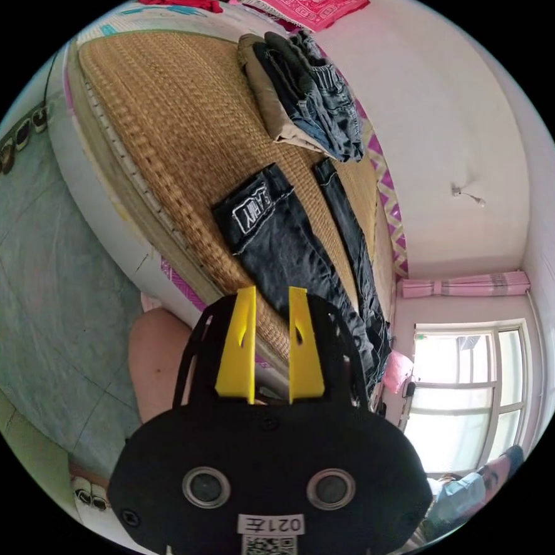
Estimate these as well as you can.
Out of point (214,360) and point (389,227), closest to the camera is point (214,360).
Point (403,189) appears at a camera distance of 141.9cm.
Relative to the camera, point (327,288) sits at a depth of 33.1cm.
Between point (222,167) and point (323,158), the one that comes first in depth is point (222,167).
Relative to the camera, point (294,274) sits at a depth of 24.9cm.
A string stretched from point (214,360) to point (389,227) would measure 223.5cm.
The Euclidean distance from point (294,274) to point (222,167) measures 16.5cm.
